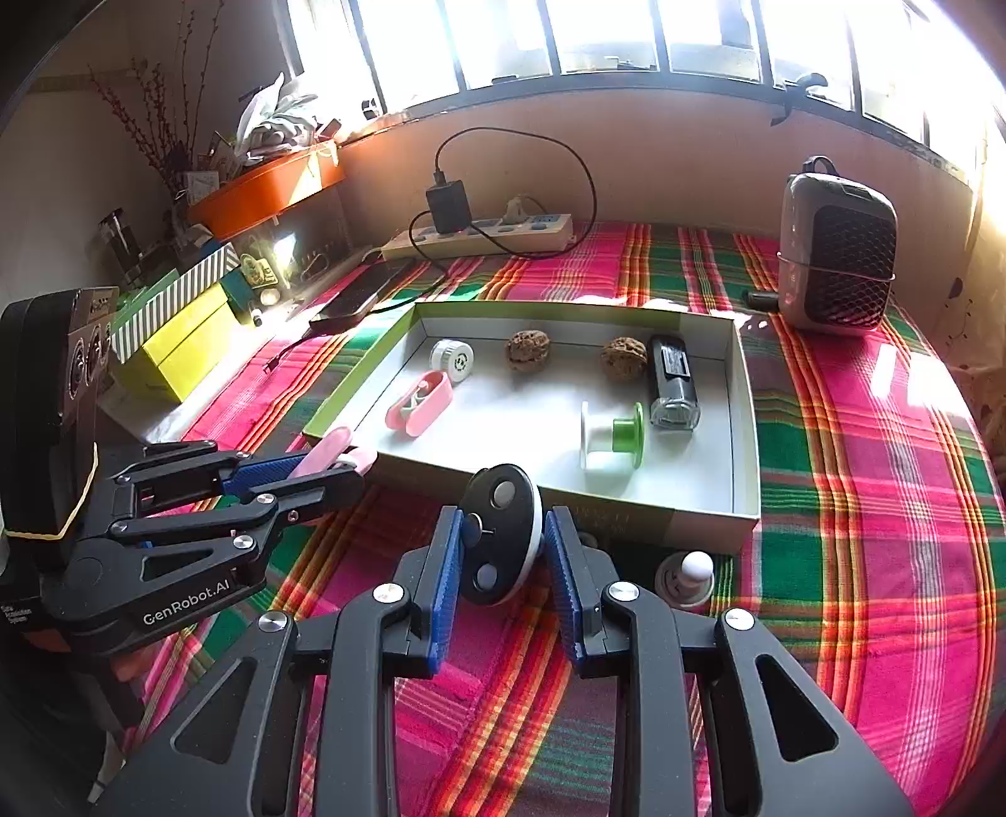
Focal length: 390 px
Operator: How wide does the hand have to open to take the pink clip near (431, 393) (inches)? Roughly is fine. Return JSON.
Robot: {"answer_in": 1}
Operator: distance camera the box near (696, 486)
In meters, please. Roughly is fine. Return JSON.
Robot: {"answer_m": 0.18}
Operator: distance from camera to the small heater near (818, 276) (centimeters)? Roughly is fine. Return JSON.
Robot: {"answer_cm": 20}
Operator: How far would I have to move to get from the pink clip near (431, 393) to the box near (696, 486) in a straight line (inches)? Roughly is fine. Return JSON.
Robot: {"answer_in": 6}
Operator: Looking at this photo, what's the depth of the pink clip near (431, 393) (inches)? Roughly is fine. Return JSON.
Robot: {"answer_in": 9}
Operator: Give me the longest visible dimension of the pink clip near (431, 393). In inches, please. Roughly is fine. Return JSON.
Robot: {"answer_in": 2}
